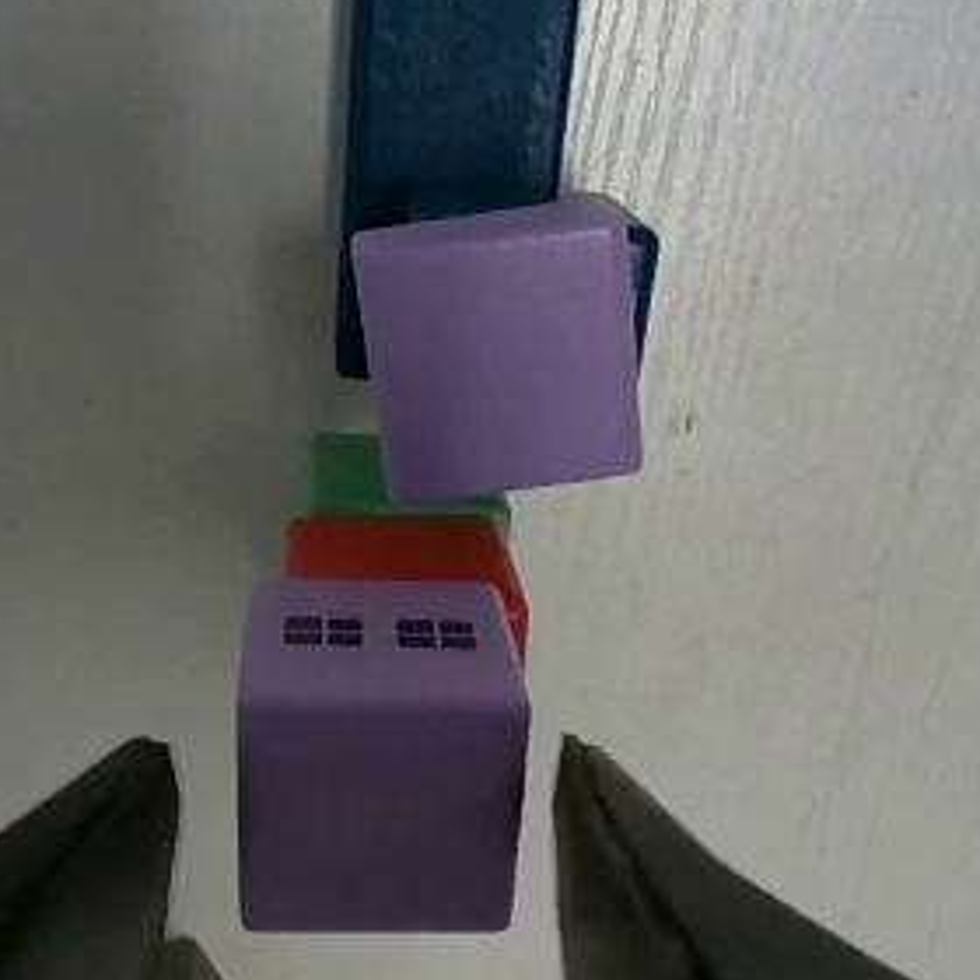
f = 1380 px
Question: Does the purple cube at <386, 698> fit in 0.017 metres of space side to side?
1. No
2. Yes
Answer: 1.

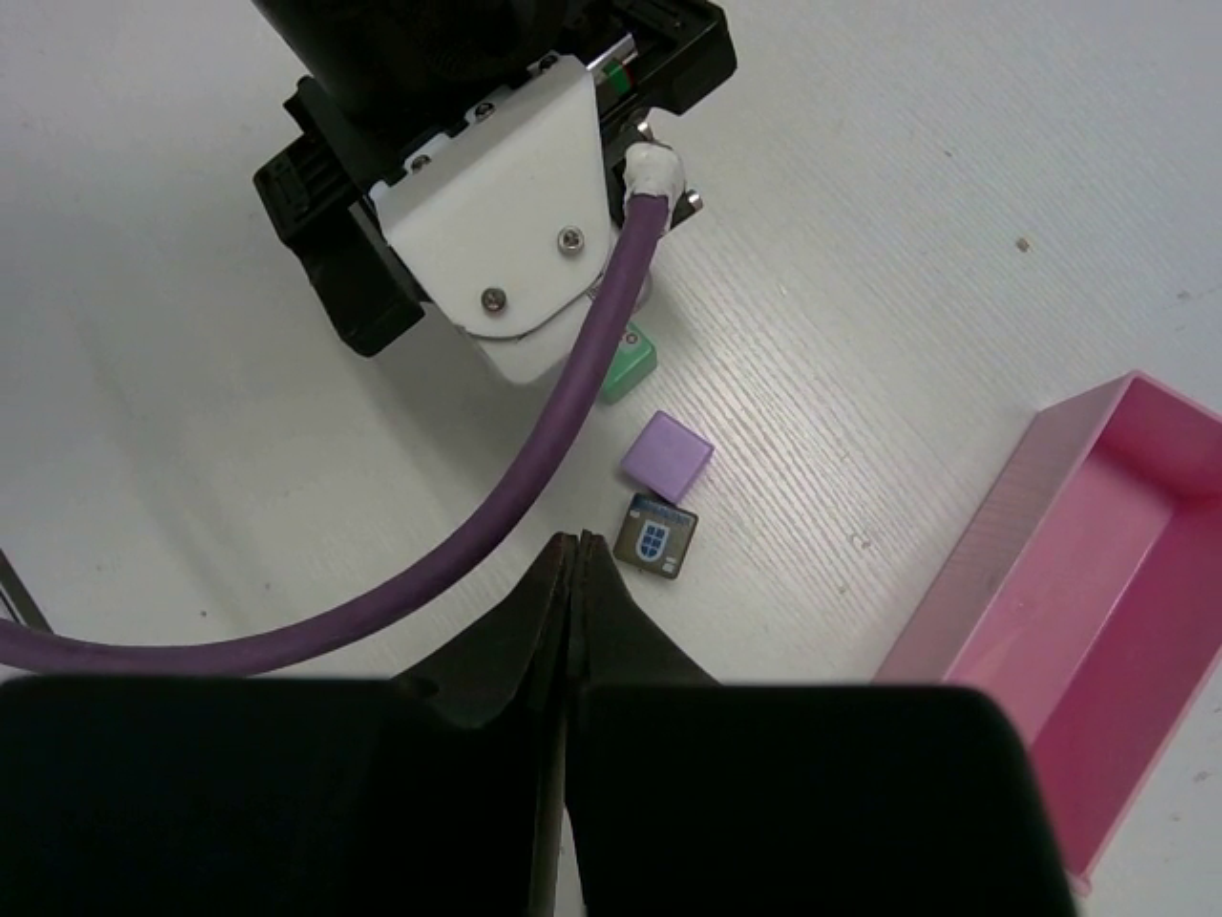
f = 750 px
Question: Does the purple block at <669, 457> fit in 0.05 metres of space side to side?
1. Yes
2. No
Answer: 1.

